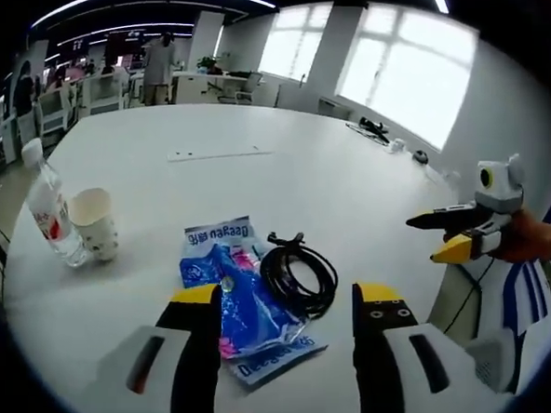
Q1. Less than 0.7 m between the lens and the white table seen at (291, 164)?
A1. yes

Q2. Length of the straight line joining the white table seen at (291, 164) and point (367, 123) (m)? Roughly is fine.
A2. about 1.36 m

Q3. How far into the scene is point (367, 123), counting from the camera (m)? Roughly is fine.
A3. about 1.48 m

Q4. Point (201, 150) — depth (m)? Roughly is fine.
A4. about 0.48 m

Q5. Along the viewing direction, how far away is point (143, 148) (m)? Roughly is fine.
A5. about 0.42 m

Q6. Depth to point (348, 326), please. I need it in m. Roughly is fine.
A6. about 0.21 m

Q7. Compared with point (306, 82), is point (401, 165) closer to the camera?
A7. yes

